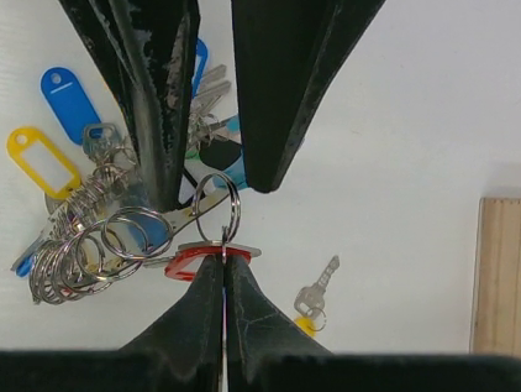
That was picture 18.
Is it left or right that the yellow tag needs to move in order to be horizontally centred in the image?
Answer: Right.
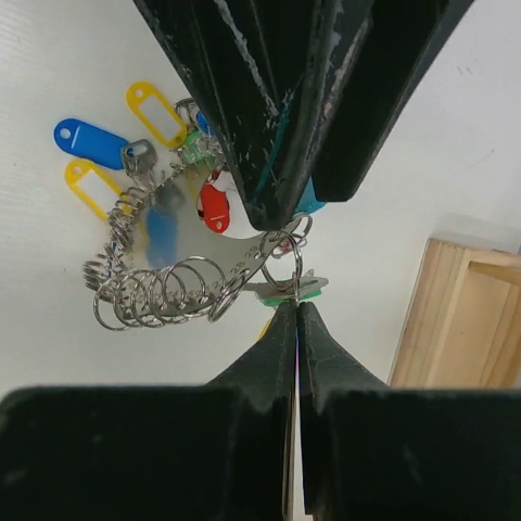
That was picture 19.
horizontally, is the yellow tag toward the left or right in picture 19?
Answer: Left.
